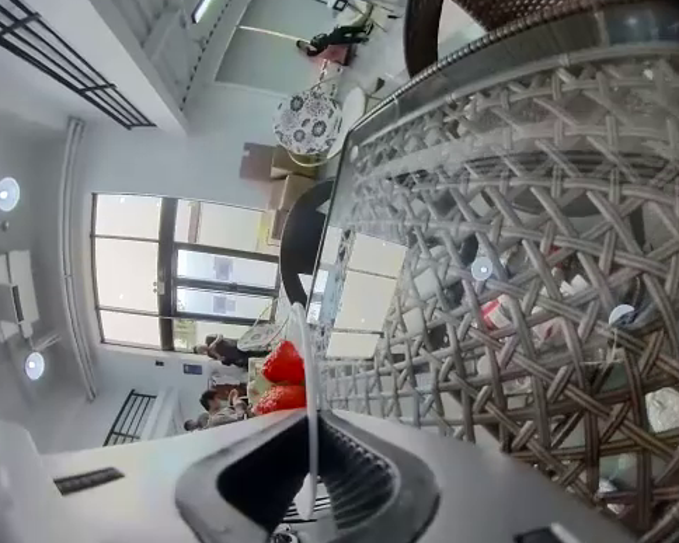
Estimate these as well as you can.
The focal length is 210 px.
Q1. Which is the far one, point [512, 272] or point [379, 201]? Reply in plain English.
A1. Out of point [512, 272] and point [379, 201], the one further from the camera is point [379, 201].

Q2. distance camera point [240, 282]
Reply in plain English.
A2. Judging by eye, point [240, 282] is 3.62 m from the camera.

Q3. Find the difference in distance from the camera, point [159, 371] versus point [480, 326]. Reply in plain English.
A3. Relative to the camera, point [159, 371] is deeper than point [480, 326] by 2.83 m.

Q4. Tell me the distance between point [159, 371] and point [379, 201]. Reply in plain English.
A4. Measured in 3D, the distance from point [159, 371] to point [379, 201] is 4.83 m.

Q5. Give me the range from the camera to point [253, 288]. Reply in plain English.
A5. The photo places point [253, 288] at a depth of 3.72 m.

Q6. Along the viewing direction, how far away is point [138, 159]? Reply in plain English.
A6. The camera is separated from point [138, 159] by 2.35 m.

